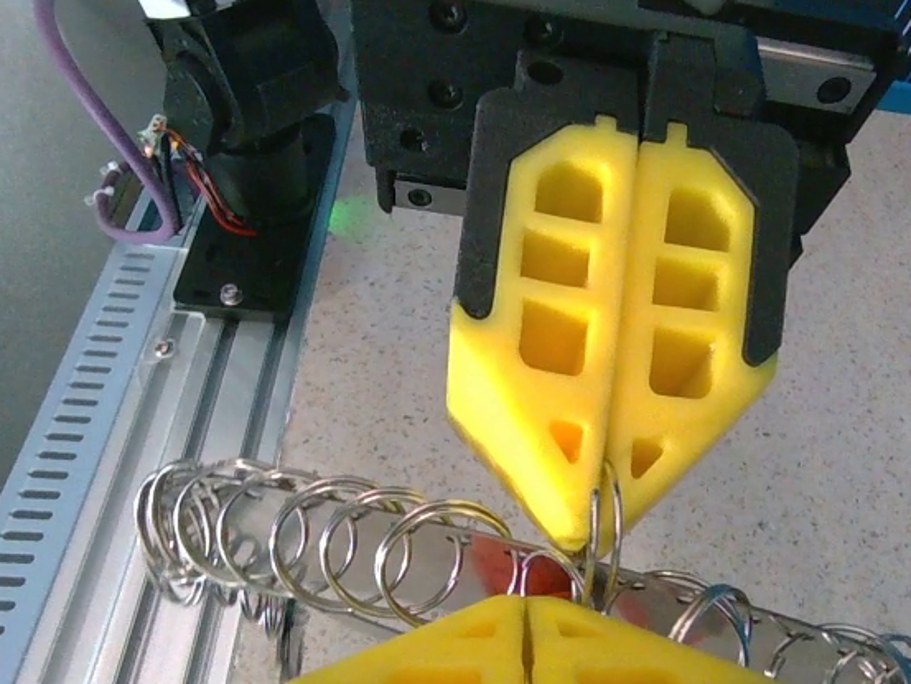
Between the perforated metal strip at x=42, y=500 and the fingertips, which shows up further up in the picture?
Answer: In the picture, the perforated metal strip at x=42, y=500 appears further up.
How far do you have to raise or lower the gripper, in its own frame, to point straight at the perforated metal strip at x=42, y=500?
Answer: The gripper should go 12.2 centimetres down.
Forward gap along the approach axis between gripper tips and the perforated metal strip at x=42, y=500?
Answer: Still 19.5 centimetres.
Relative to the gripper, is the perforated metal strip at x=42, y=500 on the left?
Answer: yep
